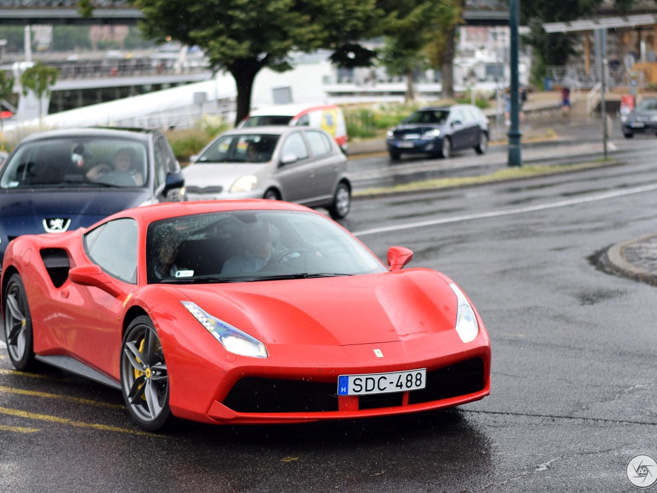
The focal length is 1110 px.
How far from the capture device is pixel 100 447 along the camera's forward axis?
5.63 metres

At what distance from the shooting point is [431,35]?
124 ft

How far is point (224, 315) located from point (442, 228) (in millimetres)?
11234

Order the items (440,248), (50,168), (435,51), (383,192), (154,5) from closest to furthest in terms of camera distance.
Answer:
(50,168) → (440,248) → (383,192) → (154,5) → (435,51)

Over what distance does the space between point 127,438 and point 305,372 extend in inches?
44.0

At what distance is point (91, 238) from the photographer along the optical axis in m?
7.30

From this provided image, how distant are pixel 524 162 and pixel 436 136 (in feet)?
13.2

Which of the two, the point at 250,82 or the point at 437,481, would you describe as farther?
the point at 250,82

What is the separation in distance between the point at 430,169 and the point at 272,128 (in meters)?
12.3

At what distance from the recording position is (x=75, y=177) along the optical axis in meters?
11.5

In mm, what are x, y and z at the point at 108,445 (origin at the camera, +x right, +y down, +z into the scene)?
(-1119, 1015, 5654)

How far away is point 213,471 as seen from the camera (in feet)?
17.0

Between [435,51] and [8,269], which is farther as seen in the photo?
[435,51]

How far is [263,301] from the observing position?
19.0 ft

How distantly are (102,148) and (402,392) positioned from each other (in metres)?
7.36

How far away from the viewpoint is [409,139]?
34652mm

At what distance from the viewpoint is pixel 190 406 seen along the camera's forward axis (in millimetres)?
5486

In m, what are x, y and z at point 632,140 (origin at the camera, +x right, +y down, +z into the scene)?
(11.37, -3.96, 41.48)

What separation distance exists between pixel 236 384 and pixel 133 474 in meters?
0.64

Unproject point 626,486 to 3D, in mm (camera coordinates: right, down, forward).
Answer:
(1292, 1038, 4810)

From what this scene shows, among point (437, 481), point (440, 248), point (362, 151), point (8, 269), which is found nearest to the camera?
point (437, 481)

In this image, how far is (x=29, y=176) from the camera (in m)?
11.5

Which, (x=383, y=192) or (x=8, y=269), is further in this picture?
(x=383, y=192)
